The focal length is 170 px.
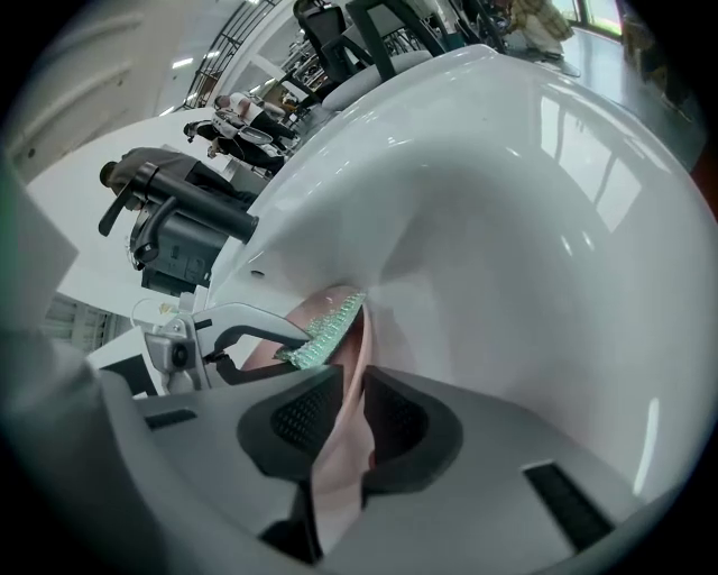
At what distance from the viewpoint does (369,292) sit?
0.194 meters

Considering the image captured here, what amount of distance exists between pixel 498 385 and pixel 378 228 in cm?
15.9

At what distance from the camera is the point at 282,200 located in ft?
0.553

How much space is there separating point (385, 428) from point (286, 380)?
0.063 metres

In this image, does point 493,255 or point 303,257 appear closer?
point 493,255

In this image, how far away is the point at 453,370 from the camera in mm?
120

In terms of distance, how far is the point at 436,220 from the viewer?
10.9 centimetres

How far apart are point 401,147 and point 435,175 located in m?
0.028

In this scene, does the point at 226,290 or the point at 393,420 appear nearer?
the point at 393,420

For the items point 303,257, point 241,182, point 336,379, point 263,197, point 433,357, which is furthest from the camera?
point 241,182

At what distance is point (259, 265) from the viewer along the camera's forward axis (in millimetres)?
203

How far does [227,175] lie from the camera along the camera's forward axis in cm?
190.6

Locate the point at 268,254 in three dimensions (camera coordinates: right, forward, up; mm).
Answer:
(-107, 186, 34)

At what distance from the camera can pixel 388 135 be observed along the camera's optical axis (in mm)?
93

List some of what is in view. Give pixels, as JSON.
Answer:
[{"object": "faucet", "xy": [202, 200]}]

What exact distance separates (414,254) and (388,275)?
4.3 centimetres

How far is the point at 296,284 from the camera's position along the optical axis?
22.9cm

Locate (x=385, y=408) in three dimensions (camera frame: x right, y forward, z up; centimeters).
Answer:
(1.4, 8.1, -6.9)
